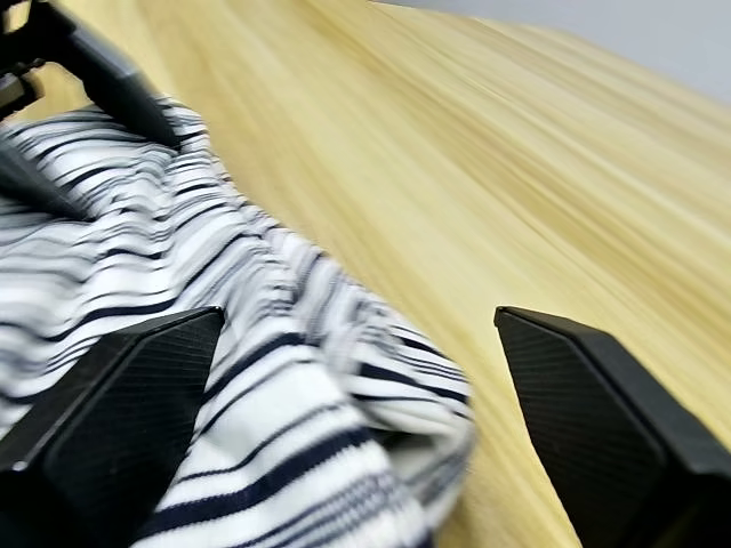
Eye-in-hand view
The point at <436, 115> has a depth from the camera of 29.4 cm.
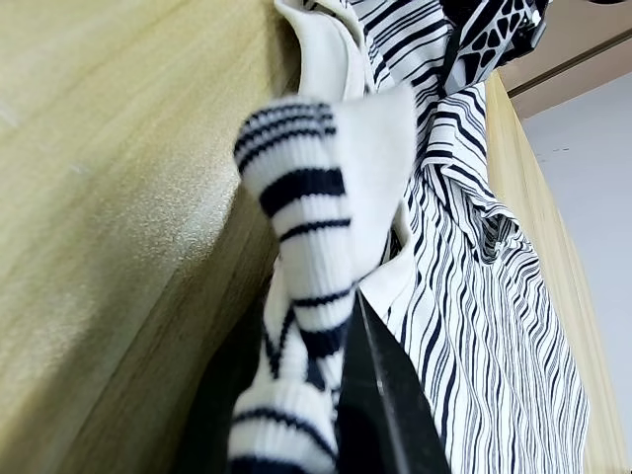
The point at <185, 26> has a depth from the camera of 9.9 cm.
